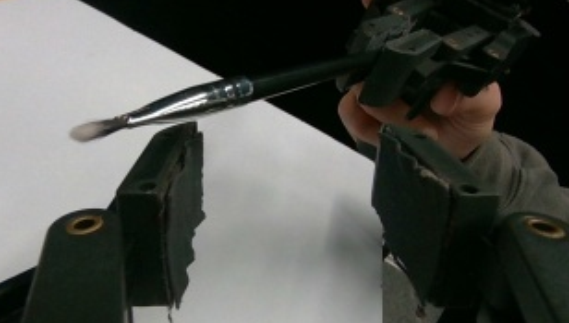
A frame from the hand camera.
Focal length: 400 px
Input: In terms of distance to the camera, which is greater: the surface at 411,67 or the brush seen at 294,76?
A) the surface at 411,67 B) the brush seen at 294,76
Output: A)
Input: i need the depth for the silver ferrule seen at 217,96
A) 1.8 centimeters B) 7.7 centimeters C) 3.7 centimeters
Output: B)
Input: If you stretched a string from the silver ferrule seen at 217,96 straight to the brush seen at 294,76, how long would it be?
A) 1.2 centimeters B) 0.8 centimeters C) 2.9 centimeters D) 1.9 centimeters
Output: C)
